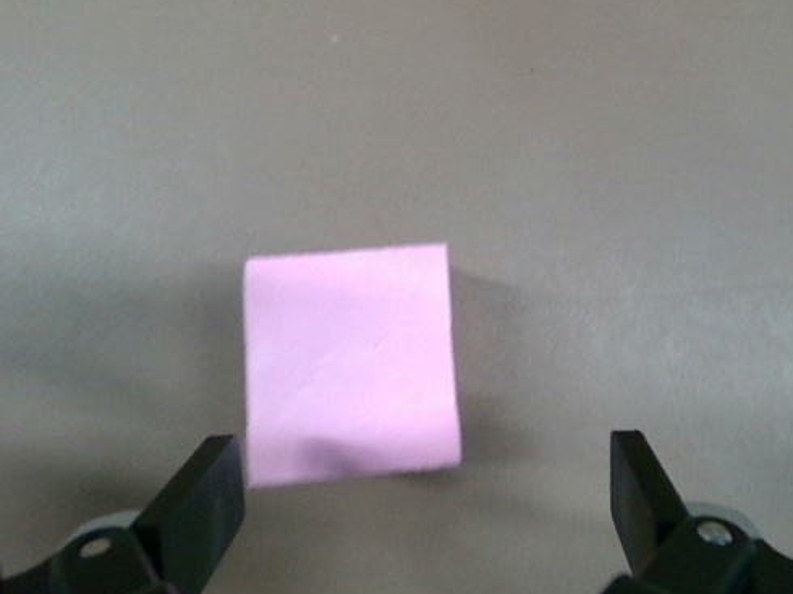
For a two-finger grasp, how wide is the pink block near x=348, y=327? 5.9 cm
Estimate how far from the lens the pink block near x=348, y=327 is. 18.3 cm
